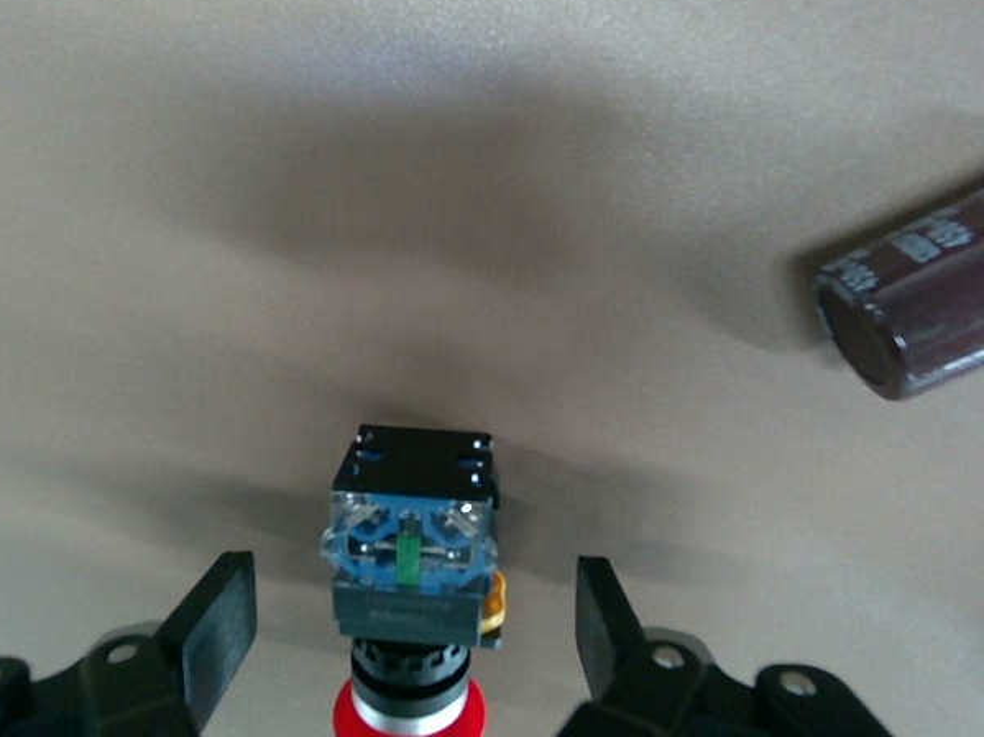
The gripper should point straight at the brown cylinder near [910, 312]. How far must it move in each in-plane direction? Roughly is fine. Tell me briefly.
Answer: Slide 4 inches to the right and 3 inches up.
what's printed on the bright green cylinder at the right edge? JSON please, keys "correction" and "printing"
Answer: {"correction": "the cylinder at the right edge is dark brown, not bright green", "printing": "pale markings, too blurry to read"}
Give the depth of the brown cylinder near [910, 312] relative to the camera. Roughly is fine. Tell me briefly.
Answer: Around 4 inches.
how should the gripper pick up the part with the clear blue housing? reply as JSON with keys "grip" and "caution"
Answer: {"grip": "close the jaws gently on opposite sides of the solid body", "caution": "avoid squeezing hard on the clear plastic or snagging the yellow tab on the side"}
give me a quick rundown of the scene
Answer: Two black gripper fingers are open at the bottom, with a switch-like part between them that has a black end, a clear blue section and a red head cut off by the frame. A dark brown cylinder with pale printing lies at the right edge, partly out of view. Both sit on a plain beige-grey surface with soft shadows.
